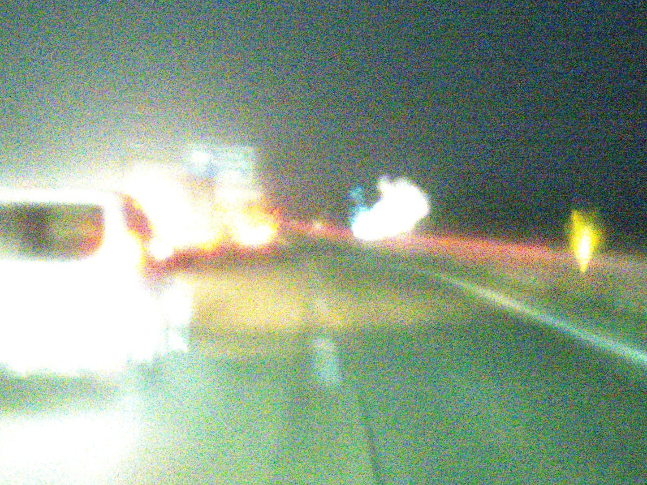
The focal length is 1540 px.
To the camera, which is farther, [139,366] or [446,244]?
[446,244]

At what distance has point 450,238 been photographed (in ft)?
255

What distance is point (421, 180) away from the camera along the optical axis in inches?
3062

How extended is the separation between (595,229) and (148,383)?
16.9m

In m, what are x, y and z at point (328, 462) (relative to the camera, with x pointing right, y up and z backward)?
(0.03, -1.41, -9.92)

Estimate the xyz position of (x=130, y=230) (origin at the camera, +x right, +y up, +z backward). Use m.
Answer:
(-1.51, 0.09, -12.01)

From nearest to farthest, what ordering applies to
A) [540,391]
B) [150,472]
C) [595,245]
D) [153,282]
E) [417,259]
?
1. [150,472]
2. [153,282]
3. [540,391]
4. [595,245]
5. [417,259]

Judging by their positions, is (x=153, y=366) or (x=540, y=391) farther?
(x=540, y=391)

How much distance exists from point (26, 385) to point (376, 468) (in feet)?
9.59

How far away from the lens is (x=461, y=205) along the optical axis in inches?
3054

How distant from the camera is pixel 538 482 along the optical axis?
9256mm

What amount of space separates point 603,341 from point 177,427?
10.9m

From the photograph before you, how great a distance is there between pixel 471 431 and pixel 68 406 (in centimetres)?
296

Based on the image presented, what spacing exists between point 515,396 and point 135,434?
4189 millimetres

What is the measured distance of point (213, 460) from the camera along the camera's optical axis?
955 centimetres

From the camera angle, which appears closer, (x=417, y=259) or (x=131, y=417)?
(x=131, y=417)

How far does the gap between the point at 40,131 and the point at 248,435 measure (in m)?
68.0

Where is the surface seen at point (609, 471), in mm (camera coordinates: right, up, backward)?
(1794, -1428, -9632)

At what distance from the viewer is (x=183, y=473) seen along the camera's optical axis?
9.01m

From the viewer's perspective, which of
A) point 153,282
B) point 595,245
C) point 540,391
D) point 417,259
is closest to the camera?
point 153,282

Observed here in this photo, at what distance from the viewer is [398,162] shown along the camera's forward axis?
255ft

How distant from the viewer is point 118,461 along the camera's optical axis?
968 cm

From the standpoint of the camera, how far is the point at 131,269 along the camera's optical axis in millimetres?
11704
